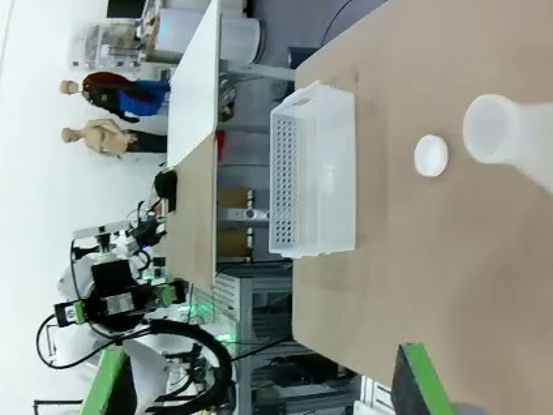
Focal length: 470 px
Would you say the spot at (50,127) or the spot at (277,381) is farther from the camera?
Answer: The spot at (50,127).
Would you say the spot at (91,88) or the spot at (381,285) is farther from the camera?
Answer: The spot at (91,88).
Find out if the spot at (98,1) is farther than 9 ft from the camera
True or false?
Answer: True.
Say the depth of the spot at (131,178). Measure in feet.
Answer: Roughly 14.7 ft.
